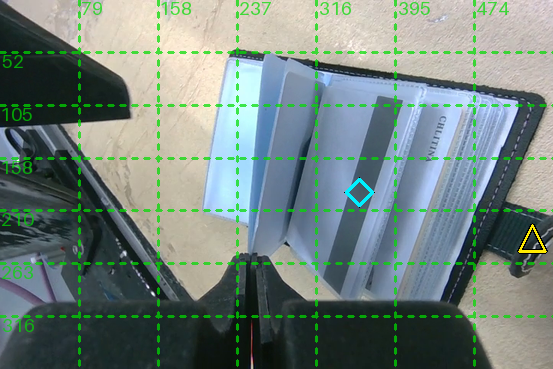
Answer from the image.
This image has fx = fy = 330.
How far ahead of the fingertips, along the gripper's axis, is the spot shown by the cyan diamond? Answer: 1.8 cm
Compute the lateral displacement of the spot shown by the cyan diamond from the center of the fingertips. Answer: 4.6 cm right
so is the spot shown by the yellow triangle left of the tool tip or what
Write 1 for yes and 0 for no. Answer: 0
